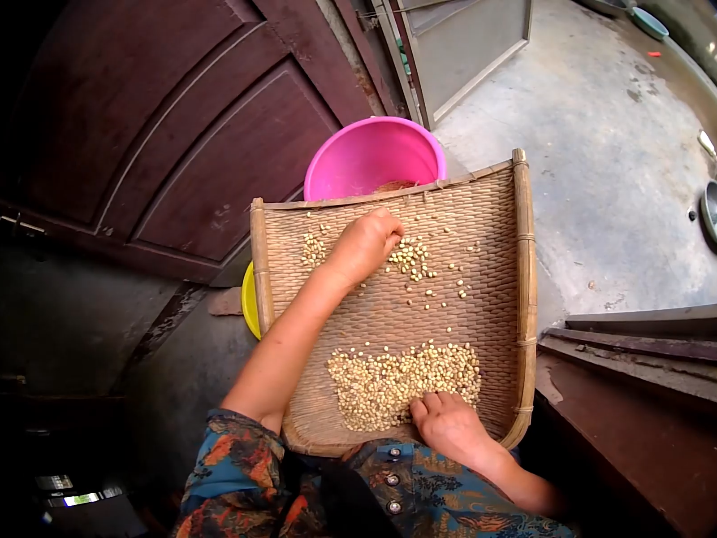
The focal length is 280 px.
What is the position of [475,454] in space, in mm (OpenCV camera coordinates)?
(127, 213, 241)

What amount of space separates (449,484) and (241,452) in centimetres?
20.3

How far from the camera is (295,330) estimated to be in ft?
1.01

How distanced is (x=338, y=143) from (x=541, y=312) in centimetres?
76.9

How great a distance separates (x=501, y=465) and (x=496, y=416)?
3.49 inches

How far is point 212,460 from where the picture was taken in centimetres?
19.5

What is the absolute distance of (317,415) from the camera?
40.1 centimetres

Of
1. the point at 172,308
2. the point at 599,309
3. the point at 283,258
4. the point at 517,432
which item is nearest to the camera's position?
the point at 517,432

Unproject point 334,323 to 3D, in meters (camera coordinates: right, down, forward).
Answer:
(-0.039, 0.088, 0.442)

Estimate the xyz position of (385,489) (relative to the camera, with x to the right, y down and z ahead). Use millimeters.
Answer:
(19, 212, 202)

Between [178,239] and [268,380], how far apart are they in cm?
62.7

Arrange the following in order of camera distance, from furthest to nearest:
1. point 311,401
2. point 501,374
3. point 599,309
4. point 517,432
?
1. point 599,309
2. point 311,401
3. point 501,374
4. point 517,432

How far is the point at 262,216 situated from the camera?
43.8 centimetres

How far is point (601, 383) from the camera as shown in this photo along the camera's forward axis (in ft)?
0.87

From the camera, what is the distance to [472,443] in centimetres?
25.3

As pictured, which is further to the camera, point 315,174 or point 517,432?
point 315,174

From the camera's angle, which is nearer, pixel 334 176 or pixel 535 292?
pixel 535 292

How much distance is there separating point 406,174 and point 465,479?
0.83 meters

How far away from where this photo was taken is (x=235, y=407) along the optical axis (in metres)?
0.27

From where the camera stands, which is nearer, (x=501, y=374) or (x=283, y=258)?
(x=501, y=374)

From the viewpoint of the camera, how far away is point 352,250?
1.111 ft

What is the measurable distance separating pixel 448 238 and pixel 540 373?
1.331 feet

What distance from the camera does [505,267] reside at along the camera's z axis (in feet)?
1.10
